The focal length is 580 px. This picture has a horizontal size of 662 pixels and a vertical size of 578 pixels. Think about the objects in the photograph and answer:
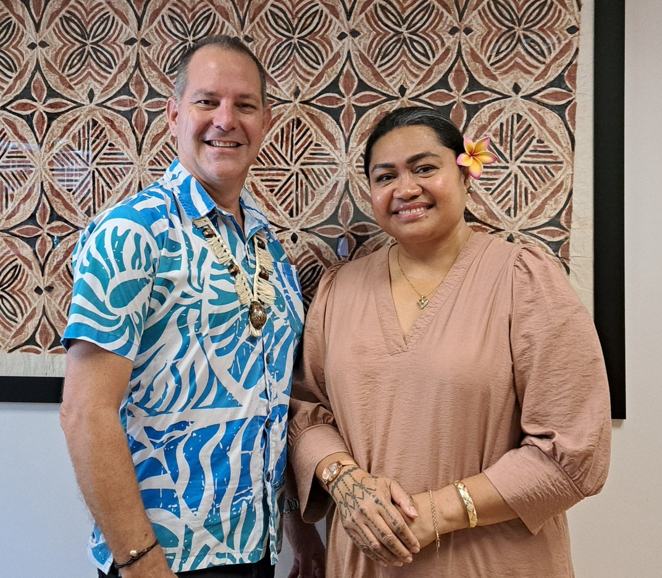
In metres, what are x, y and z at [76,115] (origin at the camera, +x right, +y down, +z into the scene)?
(-0.72, -0.49, 1.61)

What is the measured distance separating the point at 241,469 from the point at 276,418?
124mm

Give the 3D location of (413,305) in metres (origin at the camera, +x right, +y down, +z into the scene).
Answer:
(0.18, 0.03, 1.23)

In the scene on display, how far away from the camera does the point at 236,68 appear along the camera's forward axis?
1.20 m

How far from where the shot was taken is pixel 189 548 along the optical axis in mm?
1051

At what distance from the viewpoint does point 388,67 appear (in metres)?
1.52

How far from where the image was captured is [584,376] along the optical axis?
3.56ft

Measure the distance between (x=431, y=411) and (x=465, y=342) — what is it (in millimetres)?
149

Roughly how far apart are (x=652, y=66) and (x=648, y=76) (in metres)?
0.03

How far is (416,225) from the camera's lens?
3.93ft

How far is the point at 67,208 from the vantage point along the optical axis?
1.61 meters

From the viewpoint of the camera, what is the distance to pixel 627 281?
1.48 meters

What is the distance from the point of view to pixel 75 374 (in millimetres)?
957

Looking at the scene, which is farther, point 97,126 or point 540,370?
point 97,126

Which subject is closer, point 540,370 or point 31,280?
point 540,370

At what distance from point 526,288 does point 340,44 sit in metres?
0.84

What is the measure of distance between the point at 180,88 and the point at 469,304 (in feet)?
2.47

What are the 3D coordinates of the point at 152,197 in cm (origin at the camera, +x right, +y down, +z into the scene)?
(-34, -17, 110)

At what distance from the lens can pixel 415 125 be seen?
1234mm

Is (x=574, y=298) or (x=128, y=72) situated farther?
(x=128, y=72)

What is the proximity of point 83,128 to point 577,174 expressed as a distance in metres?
1.34
